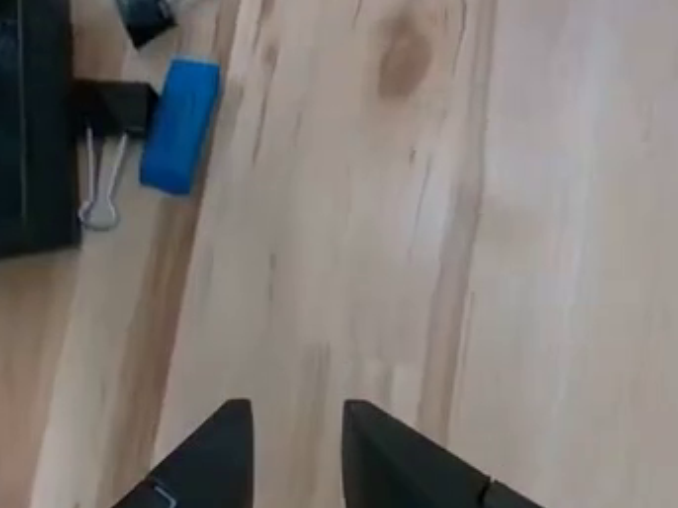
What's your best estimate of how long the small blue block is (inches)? It comes to about 2.0 inches.
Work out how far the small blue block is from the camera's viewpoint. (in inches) The depth is 9.5 inches.
